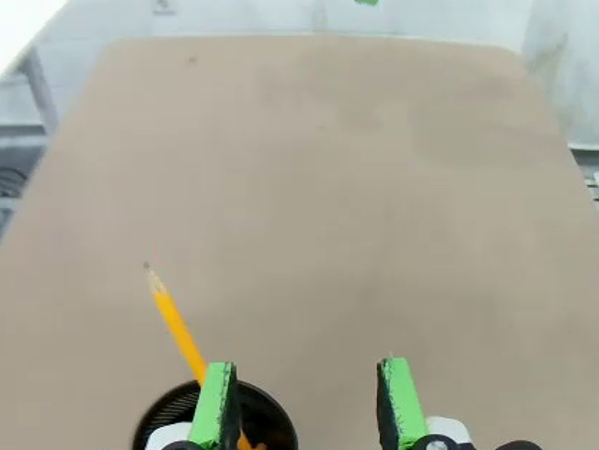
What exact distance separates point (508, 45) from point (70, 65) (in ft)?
5.025

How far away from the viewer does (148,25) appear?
1.623m

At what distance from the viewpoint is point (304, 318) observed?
0.392m

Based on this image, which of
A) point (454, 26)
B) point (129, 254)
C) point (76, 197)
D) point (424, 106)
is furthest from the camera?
point (454, 26)

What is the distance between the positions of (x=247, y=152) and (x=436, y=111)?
223 millimetres

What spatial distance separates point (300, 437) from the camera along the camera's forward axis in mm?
330

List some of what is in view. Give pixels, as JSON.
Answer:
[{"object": "yellow pencil", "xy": [179, 326]}]

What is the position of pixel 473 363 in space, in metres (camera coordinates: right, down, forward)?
(0.131, 0.102, 0.365)

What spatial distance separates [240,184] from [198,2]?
1298 millimetres

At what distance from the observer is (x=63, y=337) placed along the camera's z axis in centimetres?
37.8

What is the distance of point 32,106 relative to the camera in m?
1.842

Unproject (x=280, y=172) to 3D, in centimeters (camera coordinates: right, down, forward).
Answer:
(-1.9, -5.1, 50.1)

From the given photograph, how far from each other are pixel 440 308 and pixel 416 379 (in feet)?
0.216

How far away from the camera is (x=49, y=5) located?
81.4 centimetres

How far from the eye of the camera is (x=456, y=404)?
1.127 feet

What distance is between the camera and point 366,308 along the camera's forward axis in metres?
0.399

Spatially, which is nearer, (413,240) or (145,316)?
(145,316)

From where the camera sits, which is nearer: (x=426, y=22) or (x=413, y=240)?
(x=413, y=240)
